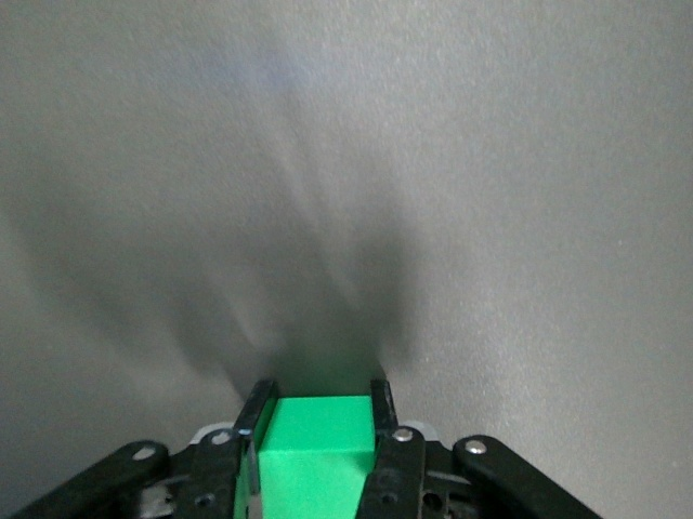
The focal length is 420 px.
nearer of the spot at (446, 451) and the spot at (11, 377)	The spot at (446, 451).
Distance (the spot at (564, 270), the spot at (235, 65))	0.128 m.
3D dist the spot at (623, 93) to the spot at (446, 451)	0.122 m.
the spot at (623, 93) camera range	0.130 m.
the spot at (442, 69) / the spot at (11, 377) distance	0.192 m.
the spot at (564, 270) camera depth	0.143 m.
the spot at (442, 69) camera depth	0.130 m.
